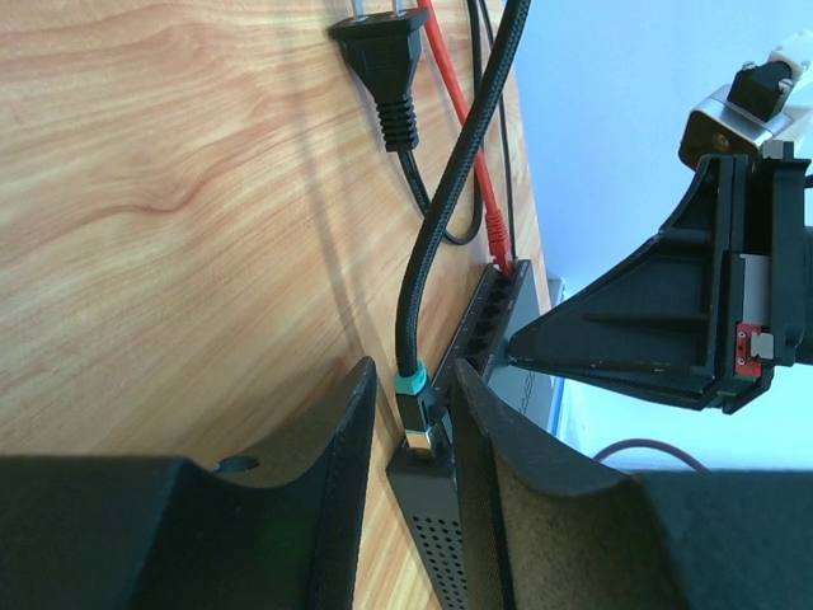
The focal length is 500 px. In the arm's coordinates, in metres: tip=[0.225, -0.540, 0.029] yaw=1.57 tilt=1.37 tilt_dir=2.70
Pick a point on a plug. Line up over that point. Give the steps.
Plug: pixel (379, 43)
Going straight down, the gripper lands at: (404, 377)
Error right in the picture ≈ -0.025 m
Error up in the picture ≈ 0.098 m
Picture right, in the arm's axes = (cos(yaw), sin(yaw)) = (cos(1.57), sin(1.57)) = (0.001, 1.000)
Picture up, in the arm's axes = (-sin(yaw), cos(yaw)) = (-1.000, 0.001)
Move = error right × picture right + error up × picture up = -0.025 × (0.001, 1.000) + 0.098 × (-1.000, 0.001) = (-0.098, -0.025) m
New position = tip + move = (0.225, -0.540) + (-0.098, -0.025) = (0.127, -0.565) m
Length of the move = √((-0.098)² + (-0.025)²) = 0.101 m
Lined up to begin with (within 0.02 m)? 0.101 ≥ 0.02, so no
